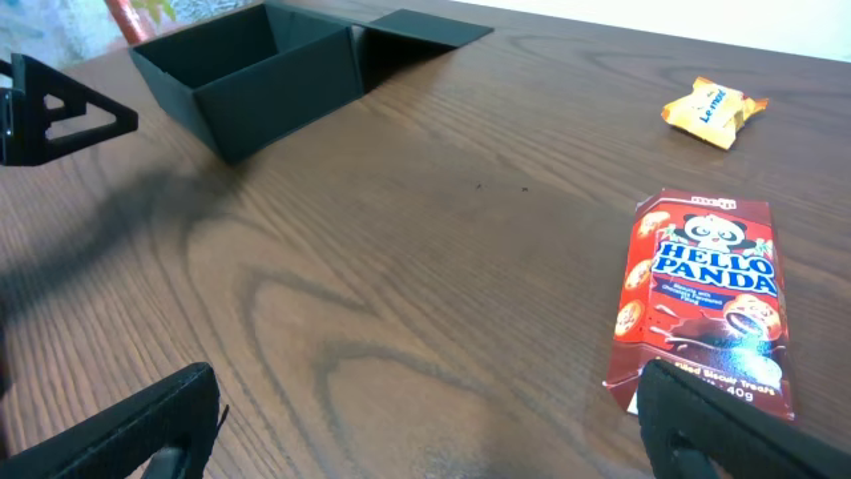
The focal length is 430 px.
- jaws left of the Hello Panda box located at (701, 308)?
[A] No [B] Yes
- B
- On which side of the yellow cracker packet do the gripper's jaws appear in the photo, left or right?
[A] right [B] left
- B
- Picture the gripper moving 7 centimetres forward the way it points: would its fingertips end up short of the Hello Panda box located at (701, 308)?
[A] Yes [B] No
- A
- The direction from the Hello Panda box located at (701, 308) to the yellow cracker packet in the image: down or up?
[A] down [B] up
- B
